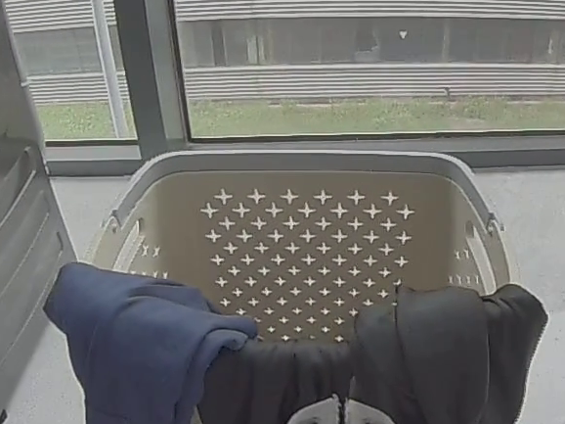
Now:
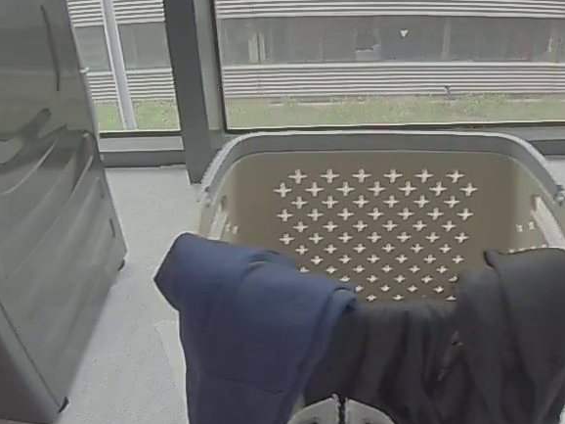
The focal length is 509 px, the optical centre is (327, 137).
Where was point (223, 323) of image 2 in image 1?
[99, 360]
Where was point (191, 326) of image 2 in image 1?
[78, 358]
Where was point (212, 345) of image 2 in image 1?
[92, 380]
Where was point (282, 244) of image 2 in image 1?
[208, 266]
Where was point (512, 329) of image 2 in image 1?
[409, 379]
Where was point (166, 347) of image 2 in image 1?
hidden
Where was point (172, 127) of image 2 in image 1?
[136, 136]
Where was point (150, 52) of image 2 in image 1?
[111, 60]
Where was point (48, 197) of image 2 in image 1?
out of view
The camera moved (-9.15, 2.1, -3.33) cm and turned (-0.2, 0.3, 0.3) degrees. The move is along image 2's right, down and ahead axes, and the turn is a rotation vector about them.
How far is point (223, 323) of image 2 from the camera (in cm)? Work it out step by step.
Same point in image 1: (99, 360)
Lens distortion: too large to triangulate
Depth by eye ≈ 38.2 cm
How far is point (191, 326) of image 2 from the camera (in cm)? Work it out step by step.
Same point in image 1: (78, 358)
Lens distortion: too large to triangulate
Depth by eye ≈ 39.9 cm
